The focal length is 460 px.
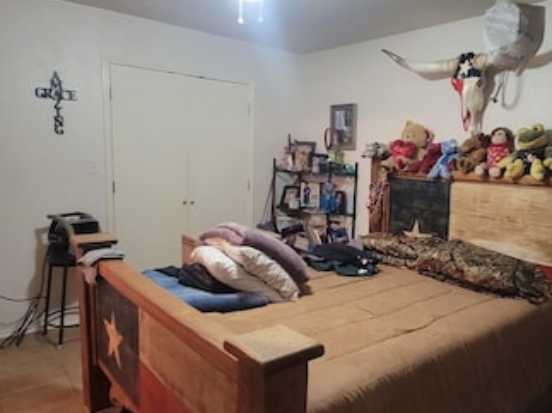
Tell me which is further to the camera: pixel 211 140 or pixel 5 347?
pixel 211 140

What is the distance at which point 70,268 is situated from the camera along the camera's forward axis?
3.64 meters

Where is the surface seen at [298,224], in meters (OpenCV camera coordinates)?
(0.21, 0.16, 3.94)

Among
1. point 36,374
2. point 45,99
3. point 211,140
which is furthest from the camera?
point 211,140

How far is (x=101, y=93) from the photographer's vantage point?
3.60 meters

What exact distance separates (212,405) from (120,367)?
883mm

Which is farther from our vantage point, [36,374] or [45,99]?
[45,99]

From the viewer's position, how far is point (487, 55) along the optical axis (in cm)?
252

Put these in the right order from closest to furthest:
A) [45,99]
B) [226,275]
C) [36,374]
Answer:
[226,275], [36,374], [45,99]

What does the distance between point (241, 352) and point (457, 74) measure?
253cm

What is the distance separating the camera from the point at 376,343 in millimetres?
1677

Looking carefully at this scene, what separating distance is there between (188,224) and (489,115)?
2.57m

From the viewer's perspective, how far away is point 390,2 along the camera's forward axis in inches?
109

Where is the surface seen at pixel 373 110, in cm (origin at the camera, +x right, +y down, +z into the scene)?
(82, -79, 369)

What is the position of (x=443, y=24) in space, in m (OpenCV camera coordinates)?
(1.19, -1.28, 3.08)

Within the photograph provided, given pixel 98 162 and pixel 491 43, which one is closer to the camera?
pixel 491 43

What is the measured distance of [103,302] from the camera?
2.25m

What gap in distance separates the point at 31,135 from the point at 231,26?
1602mm

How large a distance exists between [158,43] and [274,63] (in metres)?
1.06

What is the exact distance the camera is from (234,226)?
2385 mm

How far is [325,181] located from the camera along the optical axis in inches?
164

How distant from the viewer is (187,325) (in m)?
1.41

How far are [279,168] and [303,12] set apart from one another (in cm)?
160
